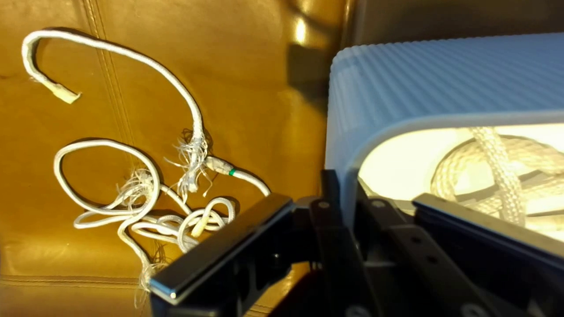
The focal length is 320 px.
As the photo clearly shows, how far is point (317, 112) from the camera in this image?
301 mm

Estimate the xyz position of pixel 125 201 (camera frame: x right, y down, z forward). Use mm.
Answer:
(-189, 52, 390)

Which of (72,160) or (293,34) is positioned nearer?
(293,34)

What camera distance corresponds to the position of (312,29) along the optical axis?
269 mm

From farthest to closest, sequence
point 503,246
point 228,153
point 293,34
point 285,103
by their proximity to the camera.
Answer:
point 228,153
point 285,103
point 293,34
point 503,246

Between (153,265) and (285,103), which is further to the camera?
(153,265)

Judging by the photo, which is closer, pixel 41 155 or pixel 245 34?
pixel 245 34

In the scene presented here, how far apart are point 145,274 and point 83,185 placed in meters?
0.139

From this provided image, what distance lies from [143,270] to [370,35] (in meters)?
0.392

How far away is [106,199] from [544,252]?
0.418 metres

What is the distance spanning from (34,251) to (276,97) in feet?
1.267

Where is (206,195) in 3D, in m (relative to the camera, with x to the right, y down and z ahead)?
(-0.085, 0.042, 0.367)

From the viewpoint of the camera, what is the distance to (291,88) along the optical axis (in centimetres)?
29.5

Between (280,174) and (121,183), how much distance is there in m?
0.191

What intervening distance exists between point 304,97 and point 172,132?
14.2 cm

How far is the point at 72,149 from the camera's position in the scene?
14.07 inches

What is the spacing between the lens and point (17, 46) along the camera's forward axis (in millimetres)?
309

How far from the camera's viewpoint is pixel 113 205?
395 mm

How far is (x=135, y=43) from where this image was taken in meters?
0.296

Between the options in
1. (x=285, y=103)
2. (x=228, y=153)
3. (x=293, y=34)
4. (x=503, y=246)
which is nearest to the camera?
(x=503, y=246)

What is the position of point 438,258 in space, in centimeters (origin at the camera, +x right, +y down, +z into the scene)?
(4.3, 2.7, 8.8)

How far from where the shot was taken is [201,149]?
1.103 ft

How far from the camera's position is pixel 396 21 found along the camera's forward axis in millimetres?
252
